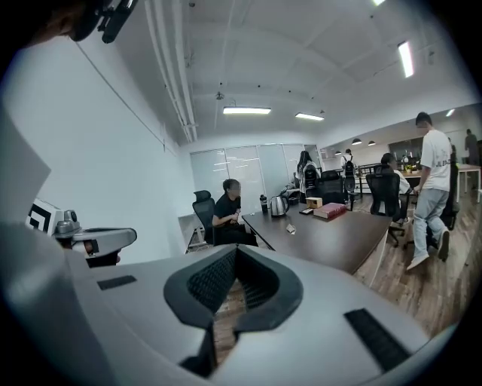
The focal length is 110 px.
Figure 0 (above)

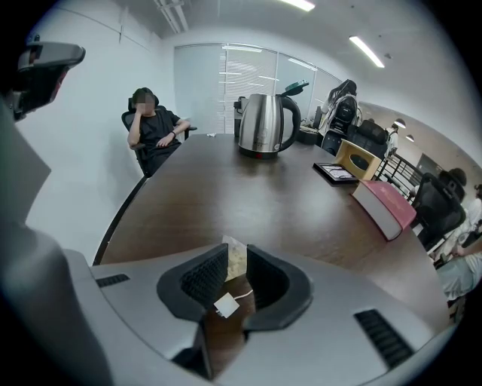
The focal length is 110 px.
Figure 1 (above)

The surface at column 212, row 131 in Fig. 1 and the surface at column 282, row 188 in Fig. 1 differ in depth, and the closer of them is the surface at column 282, row 188 in Fig. 1.
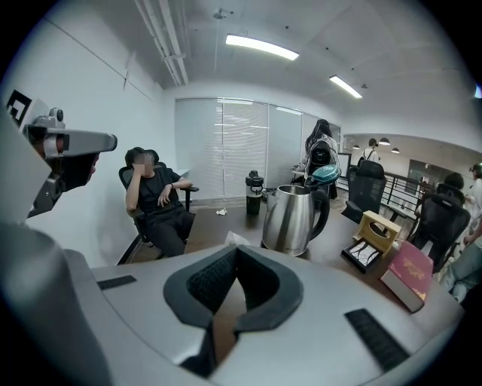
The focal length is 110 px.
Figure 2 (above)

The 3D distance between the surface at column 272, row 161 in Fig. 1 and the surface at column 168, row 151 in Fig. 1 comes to 0.9 meters.
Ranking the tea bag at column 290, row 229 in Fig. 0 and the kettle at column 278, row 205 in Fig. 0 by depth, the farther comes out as the kettle.
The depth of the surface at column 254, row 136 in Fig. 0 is 3.7 meters.
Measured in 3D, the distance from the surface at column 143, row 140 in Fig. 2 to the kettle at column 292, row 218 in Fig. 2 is 2.2 meters.
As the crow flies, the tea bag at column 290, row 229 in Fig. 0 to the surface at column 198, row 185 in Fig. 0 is 3.0 meters.
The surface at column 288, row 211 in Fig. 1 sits 0.2 meters from the camera.
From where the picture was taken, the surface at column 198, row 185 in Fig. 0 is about 3.3 meters away.
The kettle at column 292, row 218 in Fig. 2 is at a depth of 0.3 meters.
